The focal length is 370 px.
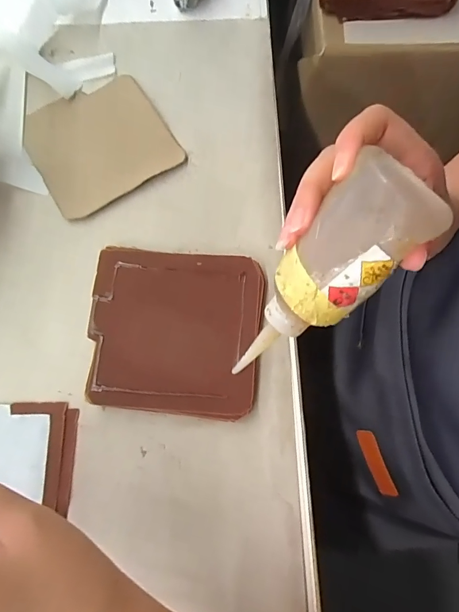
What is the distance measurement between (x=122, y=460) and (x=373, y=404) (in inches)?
9.13

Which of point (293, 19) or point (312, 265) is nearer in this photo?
point (312, 265)

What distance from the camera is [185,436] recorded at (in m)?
0.28

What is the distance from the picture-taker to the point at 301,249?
0.22 m

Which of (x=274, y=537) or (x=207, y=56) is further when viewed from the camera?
(x=207, y=56)

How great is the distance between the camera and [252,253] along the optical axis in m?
0.33

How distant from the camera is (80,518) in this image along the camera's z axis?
0.877ft

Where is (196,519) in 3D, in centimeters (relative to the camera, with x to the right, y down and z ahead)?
(-2.3, 15.3, 26.7)

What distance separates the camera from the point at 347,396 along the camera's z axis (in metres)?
0.38

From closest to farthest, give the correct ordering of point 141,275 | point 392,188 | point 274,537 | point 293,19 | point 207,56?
point 392,188, point 274,537, point 141,275, point 207,56, point 293,19

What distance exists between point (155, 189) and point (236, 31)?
0.669 feet

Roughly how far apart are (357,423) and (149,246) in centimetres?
26.4

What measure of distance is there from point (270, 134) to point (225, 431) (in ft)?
0.90

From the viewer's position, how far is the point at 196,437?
0.932 ft

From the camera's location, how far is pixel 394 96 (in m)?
0.45

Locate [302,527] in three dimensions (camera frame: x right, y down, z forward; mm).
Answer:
(52, 157, 266)

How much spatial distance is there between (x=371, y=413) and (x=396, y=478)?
6.6 centimetres

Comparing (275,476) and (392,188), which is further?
(275,476)

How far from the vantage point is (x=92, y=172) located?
13.57 inches

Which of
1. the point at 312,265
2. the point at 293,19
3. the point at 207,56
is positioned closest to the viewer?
the point at 312,265

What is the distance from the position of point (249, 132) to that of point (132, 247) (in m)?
0.16

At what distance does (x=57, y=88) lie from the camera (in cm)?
36.3

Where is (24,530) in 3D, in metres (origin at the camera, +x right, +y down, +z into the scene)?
(-0.097, 0.106, 0.175)
